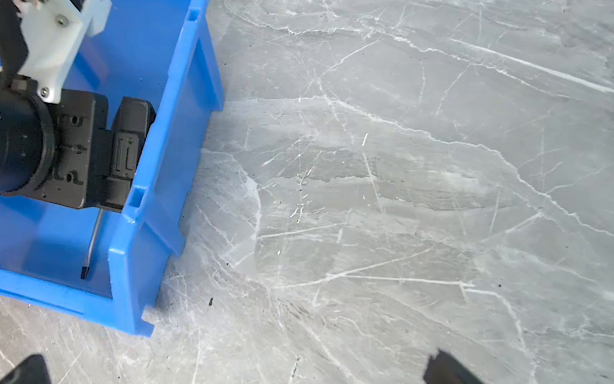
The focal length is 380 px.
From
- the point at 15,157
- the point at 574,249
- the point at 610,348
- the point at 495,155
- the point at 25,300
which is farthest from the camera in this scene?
the point at 495,155

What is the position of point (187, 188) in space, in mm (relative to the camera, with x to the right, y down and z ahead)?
(-105, -3, 317)

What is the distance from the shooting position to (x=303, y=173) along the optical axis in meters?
0.334

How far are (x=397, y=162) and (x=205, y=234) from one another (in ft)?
0.558

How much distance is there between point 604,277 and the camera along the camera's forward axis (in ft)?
0.976

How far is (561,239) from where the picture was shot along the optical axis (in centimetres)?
30.7

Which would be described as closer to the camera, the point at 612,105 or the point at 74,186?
the point at 74,186

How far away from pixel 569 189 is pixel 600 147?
0.143 ft

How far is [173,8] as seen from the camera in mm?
278

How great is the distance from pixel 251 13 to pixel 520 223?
312 millimetres

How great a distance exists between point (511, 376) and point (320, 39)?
0.978ft

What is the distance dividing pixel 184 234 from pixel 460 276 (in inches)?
8.39

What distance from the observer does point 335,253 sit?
308mm

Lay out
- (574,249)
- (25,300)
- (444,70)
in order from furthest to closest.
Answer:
(444,70), (574,249), (25,300)

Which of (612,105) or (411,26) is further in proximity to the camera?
(411,26)

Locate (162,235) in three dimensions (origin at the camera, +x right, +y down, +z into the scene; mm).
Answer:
(-105, 29, 261)

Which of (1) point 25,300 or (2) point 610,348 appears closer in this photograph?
(1) point 25,300

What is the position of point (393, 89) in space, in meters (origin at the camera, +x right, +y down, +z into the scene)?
(0.075, -0.089, 0.360)

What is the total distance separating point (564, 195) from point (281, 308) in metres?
0.222

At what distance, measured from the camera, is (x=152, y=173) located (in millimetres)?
215

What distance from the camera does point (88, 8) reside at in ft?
0.698

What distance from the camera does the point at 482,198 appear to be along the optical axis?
0.320 metres

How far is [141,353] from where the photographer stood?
0.285 metres
